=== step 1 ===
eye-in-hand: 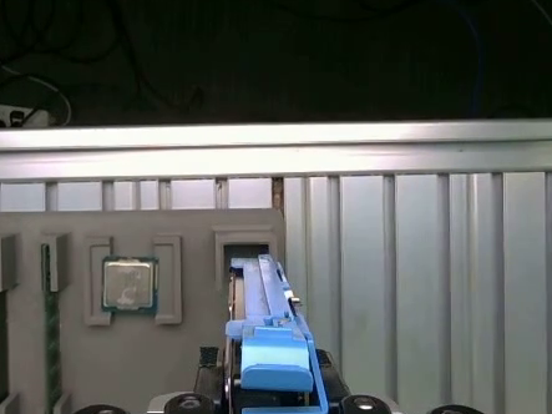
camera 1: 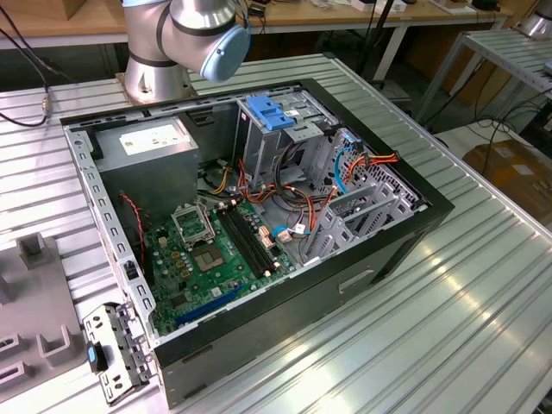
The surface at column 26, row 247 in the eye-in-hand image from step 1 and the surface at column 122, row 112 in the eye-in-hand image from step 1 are 87.7 centimetres apart.
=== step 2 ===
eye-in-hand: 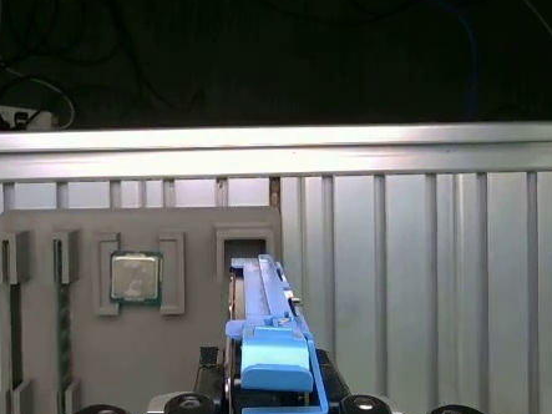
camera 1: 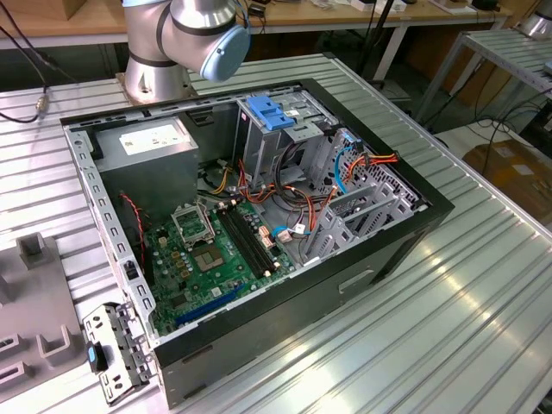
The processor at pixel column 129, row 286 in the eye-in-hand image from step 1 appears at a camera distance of 32.3 centimetres.
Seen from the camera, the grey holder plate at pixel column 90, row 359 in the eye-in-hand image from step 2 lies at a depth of 35.7 centimetres.
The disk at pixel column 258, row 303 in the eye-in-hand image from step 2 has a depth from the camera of 17.8 centimetres.
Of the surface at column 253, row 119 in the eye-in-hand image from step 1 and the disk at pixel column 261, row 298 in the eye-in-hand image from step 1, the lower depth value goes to the disk at pixel column 261, row 298 in the eye-in-hand image from step 1.
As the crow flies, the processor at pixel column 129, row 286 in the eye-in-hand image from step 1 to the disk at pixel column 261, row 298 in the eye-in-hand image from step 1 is 17.0 centimetres.
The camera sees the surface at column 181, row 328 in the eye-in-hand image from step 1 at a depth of 33.9 centimetres.
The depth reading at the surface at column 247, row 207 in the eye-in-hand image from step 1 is 34.7 centimetres.
